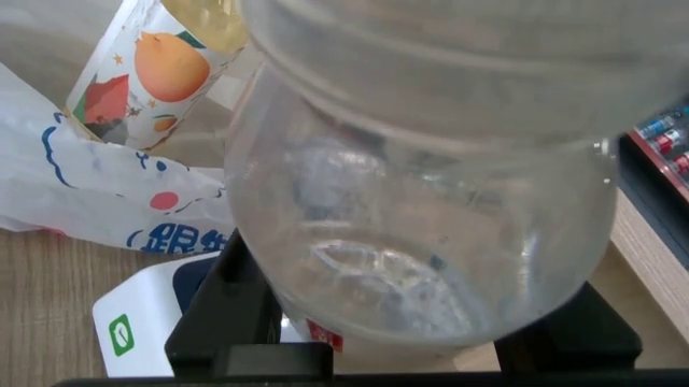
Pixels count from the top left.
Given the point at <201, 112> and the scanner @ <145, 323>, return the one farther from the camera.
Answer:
I'd go with the point at <201, 112>.
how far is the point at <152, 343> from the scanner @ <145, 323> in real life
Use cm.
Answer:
Straight line: 1.0 centimeters.
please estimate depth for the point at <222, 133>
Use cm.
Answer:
I'd say 34.5 centimeters.
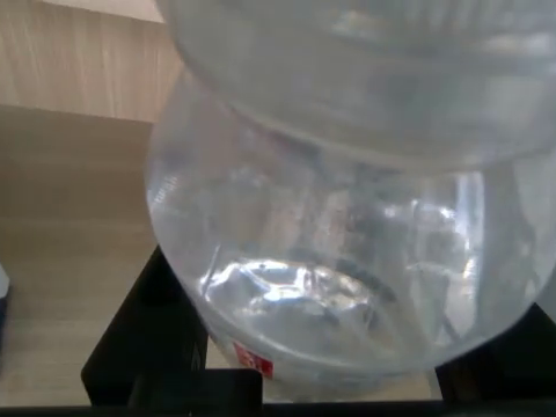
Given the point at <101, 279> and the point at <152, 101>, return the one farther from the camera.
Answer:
I'd go with the point at <152, 101>.
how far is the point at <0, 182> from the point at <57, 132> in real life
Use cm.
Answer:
Straight line: 11.9 centimeters.
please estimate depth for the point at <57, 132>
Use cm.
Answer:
I'd say 54.4 centimeters.
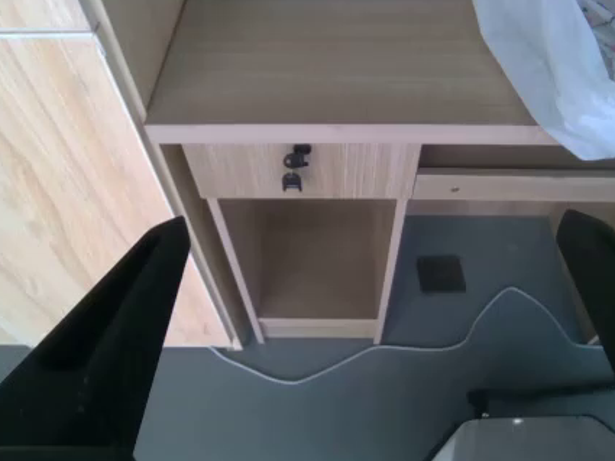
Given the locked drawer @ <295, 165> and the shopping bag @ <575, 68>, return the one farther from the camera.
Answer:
I'd go with the locked drawer.
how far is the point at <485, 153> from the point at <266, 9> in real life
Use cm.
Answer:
Straight line: 37.7 centimeters.
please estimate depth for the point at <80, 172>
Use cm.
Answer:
I'd say 62.8 centimeters.
